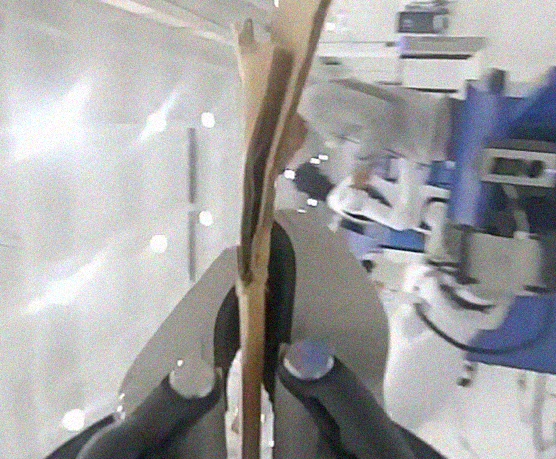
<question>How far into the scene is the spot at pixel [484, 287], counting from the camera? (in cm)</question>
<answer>About 40.4 cm.</answer>
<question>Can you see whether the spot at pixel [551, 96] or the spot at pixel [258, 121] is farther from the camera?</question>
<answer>The spot at pixel [551, 96].</answer>
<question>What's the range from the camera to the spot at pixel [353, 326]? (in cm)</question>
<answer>About 10.3 cm.</answer>
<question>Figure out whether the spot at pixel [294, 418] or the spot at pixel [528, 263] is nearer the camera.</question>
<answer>The spot at pixel [294, 418].</answer>
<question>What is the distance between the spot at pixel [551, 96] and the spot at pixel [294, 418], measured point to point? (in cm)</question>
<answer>About 91.3 cm.</answer>
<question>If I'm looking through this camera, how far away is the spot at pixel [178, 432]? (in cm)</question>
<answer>About 8.0 cm.</answer>
